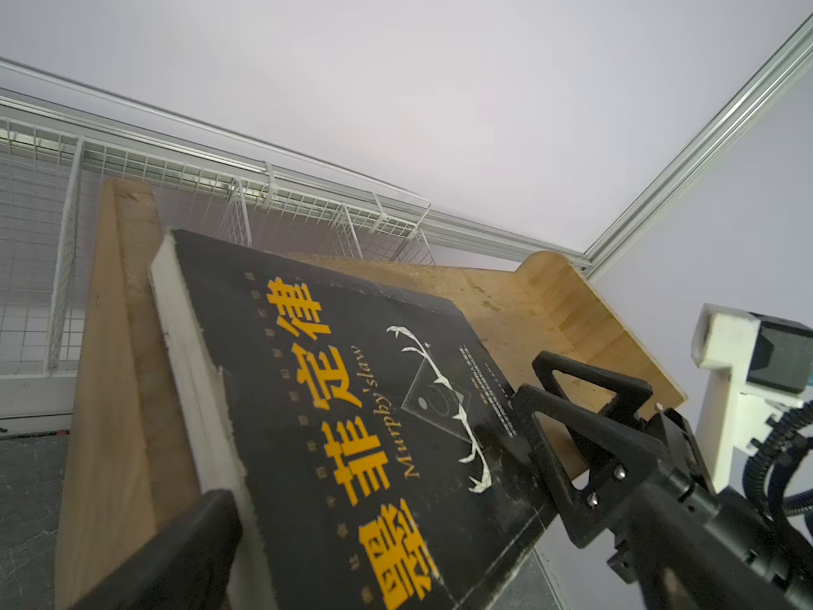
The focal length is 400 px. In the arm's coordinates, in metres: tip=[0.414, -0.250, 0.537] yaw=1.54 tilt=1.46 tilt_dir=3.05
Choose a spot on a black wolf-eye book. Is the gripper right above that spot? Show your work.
Black wolf-eye book: pixel (344, 391)
Where the gripper would land: (358, 577)
Offset right in the picture: about -0.013 m
Offset up in the picture: about 0.057 m
Picture right, in the arm's axes = (cos(yaw), sin(yaw)) = (cos(1.54), sin(1.54)) = (0.031, 1.000)
Picture up, in the arm's axes = (-sin(yaw), cos(yaw)) = (-1.000, 0.031)
Move = offset right * picture right + offset up * picture up = -0.013 * (0.031, 1.000) + 0.057 * (-1.000, 0.031) = (-0.057, -0.011) m
Goal = tip + move = (0.414, -0.250) + (-0.057, -0.011) = (0.357, -0.261) m
Distance to move = sqrt((-0.057)^2 + (-0.011)^2) = 0.058 m
Lined up (within 0.02 m)? 0.058 >= 0.02, so no
